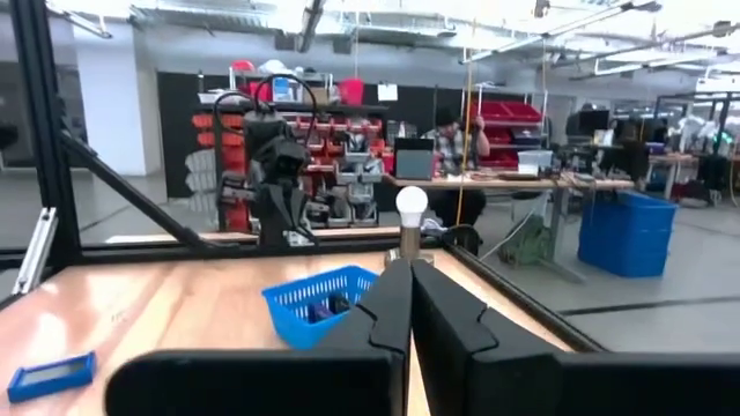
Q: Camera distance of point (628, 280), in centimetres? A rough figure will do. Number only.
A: 260
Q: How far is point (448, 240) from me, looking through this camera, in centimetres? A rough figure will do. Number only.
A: 81
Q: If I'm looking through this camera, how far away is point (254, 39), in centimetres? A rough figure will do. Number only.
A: 432
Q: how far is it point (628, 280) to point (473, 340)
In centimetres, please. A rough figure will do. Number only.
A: 313
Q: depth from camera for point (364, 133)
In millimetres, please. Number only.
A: 2265
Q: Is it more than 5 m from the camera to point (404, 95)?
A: no
